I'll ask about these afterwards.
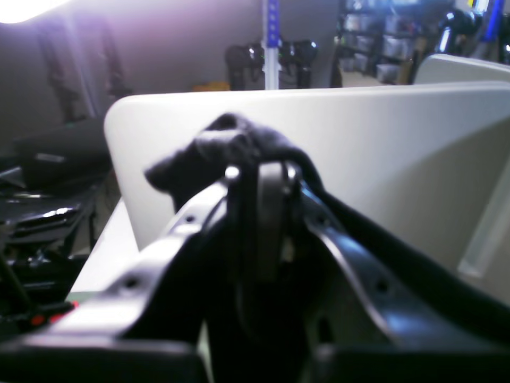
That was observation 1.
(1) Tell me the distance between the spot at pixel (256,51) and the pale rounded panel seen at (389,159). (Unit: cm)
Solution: 93.4 centimetres
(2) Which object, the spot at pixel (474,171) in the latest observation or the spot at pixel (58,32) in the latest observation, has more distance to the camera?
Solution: the spot at pixel (58,32) in the latest observation
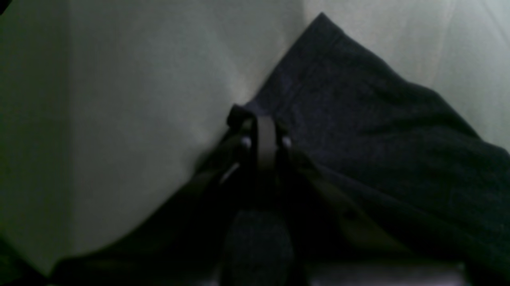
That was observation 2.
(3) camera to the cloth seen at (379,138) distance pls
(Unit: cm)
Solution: 18.2 centimetres
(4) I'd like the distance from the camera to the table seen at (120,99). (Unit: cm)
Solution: 15.2 centimetres
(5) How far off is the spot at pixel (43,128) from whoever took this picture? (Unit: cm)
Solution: 14.0 centimetres
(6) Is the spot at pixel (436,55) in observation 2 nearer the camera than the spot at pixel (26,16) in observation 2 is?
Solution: no
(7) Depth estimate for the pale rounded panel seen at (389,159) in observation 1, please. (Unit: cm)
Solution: 53.2 centimetres
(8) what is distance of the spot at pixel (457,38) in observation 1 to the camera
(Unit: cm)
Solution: 137.9 centimetres
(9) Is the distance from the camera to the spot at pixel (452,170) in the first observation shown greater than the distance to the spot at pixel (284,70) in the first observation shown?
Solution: no
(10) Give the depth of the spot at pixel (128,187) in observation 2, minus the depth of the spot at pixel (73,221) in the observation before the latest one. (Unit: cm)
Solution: -65.1 centimetres
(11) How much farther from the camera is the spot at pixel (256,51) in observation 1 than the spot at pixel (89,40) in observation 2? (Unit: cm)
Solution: 109.7 centimetres
